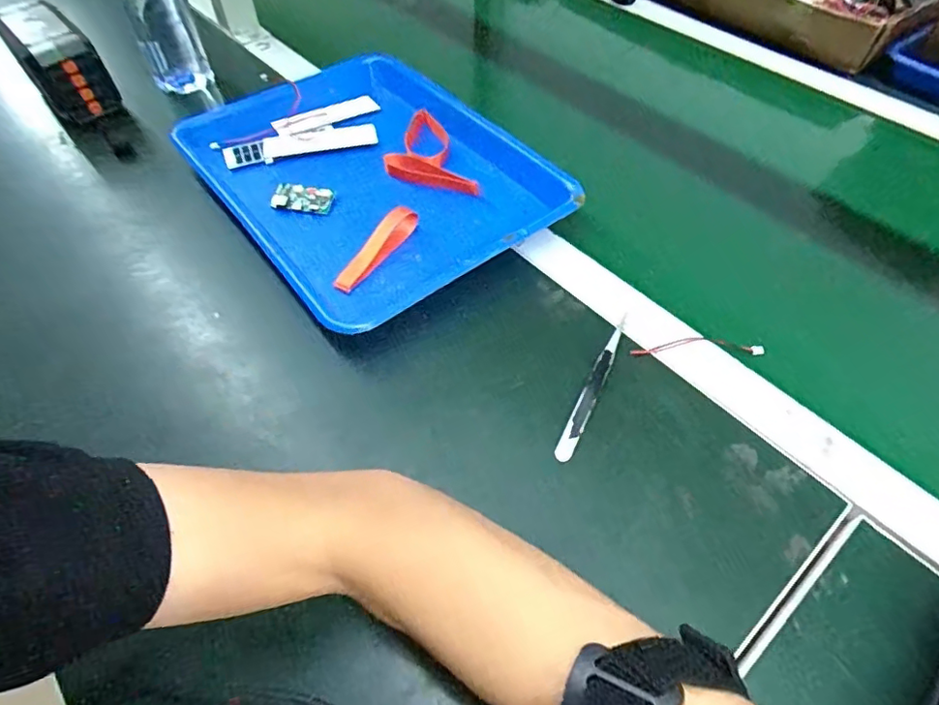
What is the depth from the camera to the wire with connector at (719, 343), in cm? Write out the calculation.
Edge pixels: (631, 350), (765, 350)
Real span across the view ≈ 9.9 cm
Apparent span = 765 − 631 = 134 px
Focal length ≈ 560 px
Depth = focal length × real span ÷ apparent span = 560 × 9.9 ÷ 134 = 41.4 cm
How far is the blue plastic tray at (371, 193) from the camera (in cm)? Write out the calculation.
Edge pixels: (308, 309), (556, 165)
Real span across the view ≈ 25.6 cm
Apparent span = √((556 − 308)² + (309 − 165)²) = 287 px
Depth = focal length × real span ÷ apparent span = 560 × 25.6 ÷ 287 = 50.0 cm
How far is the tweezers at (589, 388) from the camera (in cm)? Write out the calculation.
Edge pixels: (625, 315), (559, 462)
Real span across the view ≈ 11.1 cm
Apparent span = √((625 − 559)² + (462 − 315)²) = 161 px
Depth = focal length × real span ÷ apparent span = 560 × 11.1 ÷ 161 = 38.6 cm
